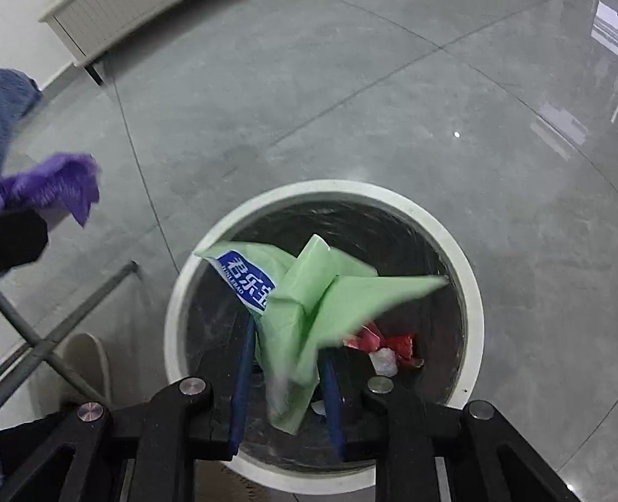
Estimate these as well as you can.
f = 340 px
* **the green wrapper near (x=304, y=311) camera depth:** 117 mm
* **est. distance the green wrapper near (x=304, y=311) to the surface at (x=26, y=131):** 1734 mm
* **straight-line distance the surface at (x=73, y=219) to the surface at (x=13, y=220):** 845 mm
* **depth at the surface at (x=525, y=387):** 394 mm
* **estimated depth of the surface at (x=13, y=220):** 74 mm
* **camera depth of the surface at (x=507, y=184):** 525 mm
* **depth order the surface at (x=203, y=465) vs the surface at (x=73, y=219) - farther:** The surface at (x=73, y=219)
